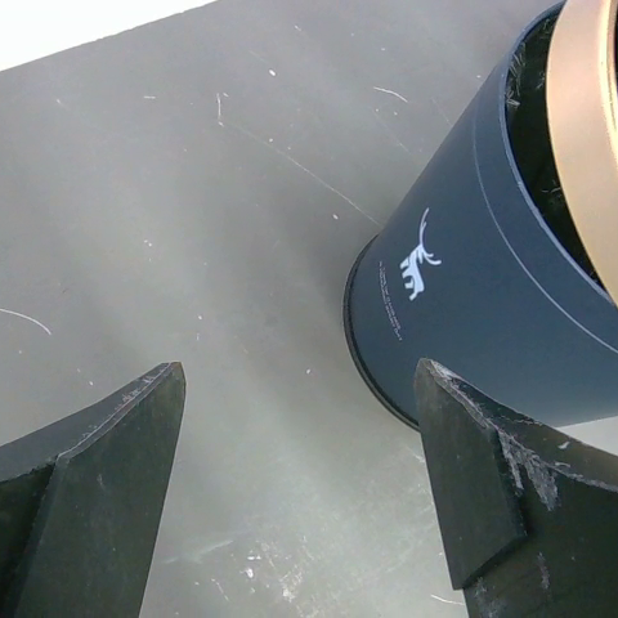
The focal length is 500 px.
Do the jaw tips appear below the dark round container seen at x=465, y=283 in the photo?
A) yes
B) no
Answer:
A
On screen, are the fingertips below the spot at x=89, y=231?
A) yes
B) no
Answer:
A
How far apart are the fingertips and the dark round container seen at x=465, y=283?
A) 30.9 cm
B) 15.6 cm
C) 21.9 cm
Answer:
B
